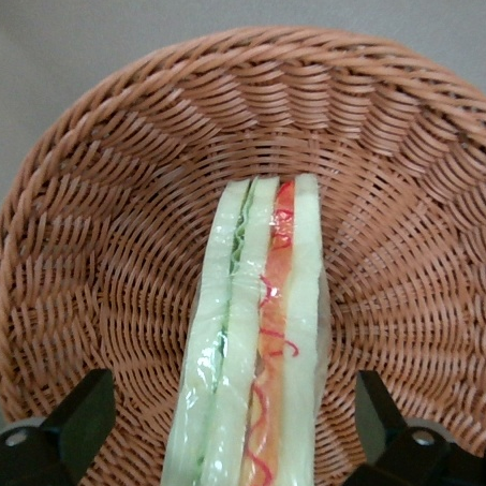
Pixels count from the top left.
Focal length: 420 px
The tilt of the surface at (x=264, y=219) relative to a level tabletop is 45 deg.
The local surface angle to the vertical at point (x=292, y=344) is 52 deg.
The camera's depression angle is 76 deg.
